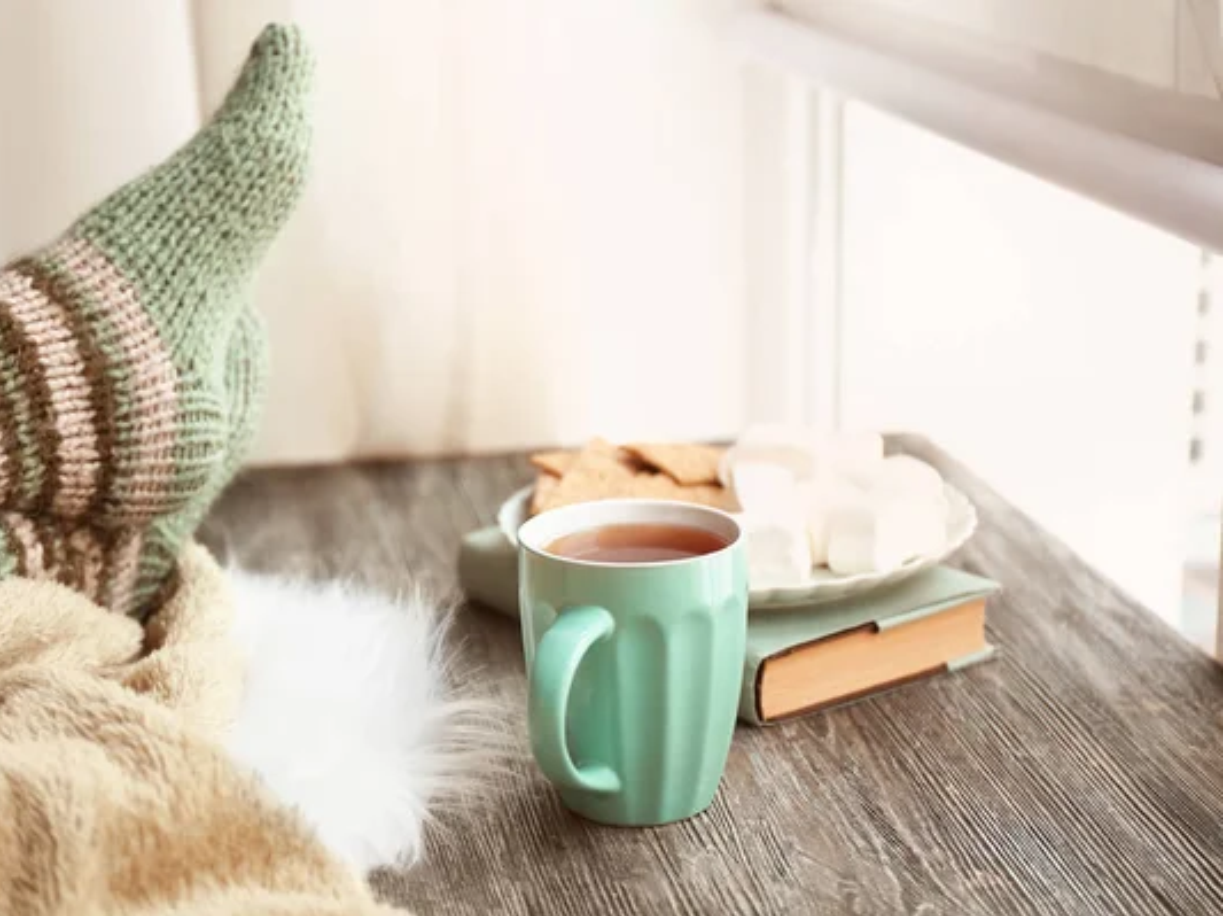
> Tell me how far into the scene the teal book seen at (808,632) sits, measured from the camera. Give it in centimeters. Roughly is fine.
91 centimeters
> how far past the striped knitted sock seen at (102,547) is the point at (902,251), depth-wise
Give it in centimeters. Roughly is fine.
30 centimeters
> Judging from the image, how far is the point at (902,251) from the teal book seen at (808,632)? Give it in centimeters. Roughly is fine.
43 centimeters
